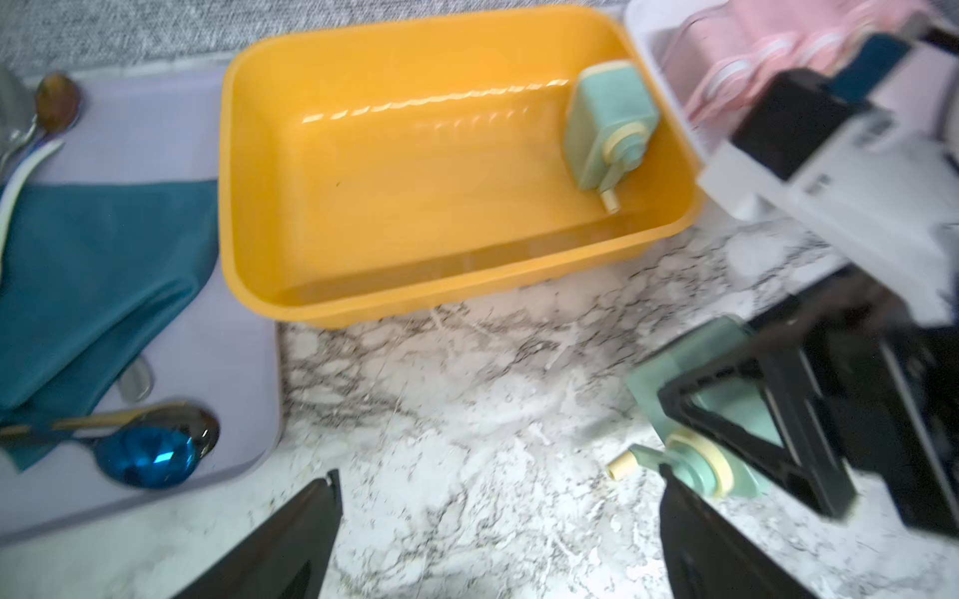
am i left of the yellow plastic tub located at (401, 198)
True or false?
False
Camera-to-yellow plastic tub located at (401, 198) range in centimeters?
31.1 cm
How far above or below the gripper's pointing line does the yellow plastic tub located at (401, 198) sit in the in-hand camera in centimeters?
Up 3.0 cm
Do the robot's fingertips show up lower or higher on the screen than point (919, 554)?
Higher
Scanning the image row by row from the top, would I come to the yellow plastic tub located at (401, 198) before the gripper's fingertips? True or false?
True
